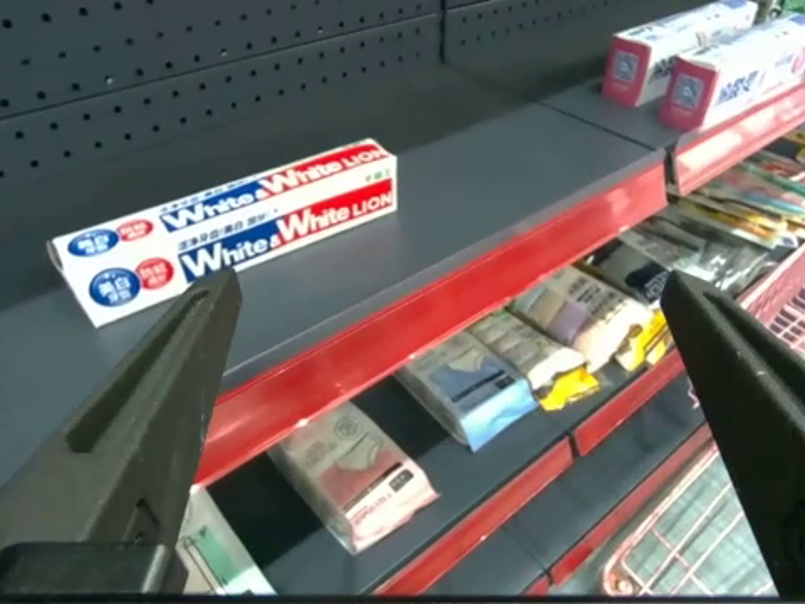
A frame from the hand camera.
For the toothpaste box at column 129, row 262 to end up horizontally centred in the image, which way sideways does it need to move? Answer: Right.
In the picture, would the toothpaste box at column 129, row 262 be moved right or left to get to the shelf lip? Answer: Right.
is the toothpaste box at column 129, row 262 too wide for a gripper opening of 2 cm? Answer: Yes.
Which direction in the image, down or up, should the toothpaste box at column 129, row 262 be moved toward the shelf lip? Answer: Down.
